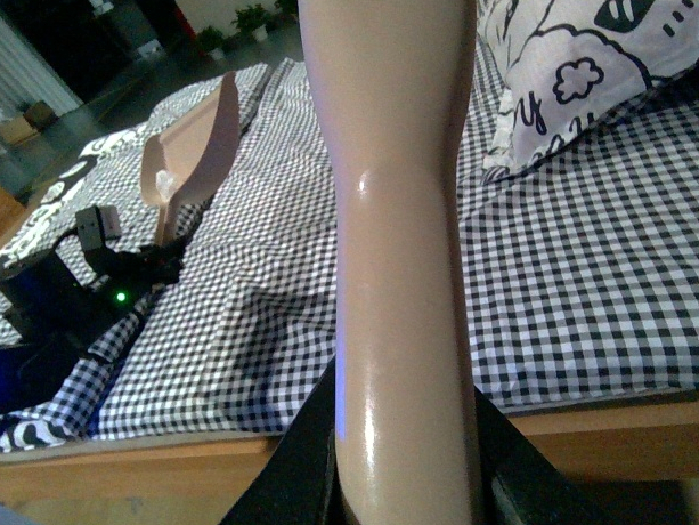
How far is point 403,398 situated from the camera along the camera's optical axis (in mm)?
71

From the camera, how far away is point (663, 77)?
2.089ft

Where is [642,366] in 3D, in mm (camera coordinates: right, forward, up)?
(307, 469, -109)

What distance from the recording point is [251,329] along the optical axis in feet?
2.433

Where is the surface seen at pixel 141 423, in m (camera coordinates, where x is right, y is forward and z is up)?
(-0.323, 0.698, -0.251)

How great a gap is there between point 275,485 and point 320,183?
94.1cm

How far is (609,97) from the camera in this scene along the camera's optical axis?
66.7 centimetres

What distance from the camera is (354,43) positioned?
0.309ft

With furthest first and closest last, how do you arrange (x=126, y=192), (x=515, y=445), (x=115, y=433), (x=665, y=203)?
(x=126, y=192) > (x=115, y=433) > (x=665, y=203) > (x=515, y=445)

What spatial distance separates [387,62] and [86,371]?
82.9 cm

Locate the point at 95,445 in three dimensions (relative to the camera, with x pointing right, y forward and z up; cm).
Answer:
(-43.3, 76.4, -31.2)

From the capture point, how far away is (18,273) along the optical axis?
1.417 feet

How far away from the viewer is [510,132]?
2.619 feet

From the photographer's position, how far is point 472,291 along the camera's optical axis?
611 mm

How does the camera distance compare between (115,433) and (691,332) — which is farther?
(115,433)

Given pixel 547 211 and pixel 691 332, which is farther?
pixel 547 211

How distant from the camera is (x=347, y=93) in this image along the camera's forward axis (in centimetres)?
9.3

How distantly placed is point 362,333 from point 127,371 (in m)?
0.830

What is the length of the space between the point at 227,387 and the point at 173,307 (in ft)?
0.892

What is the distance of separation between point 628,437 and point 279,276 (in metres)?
0.564

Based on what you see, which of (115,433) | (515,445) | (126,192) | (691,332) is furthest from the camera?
(126,192)

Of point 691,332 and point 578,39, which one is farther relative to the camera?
point 578,39

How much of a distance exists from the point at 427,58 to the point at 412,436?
0.071 meters
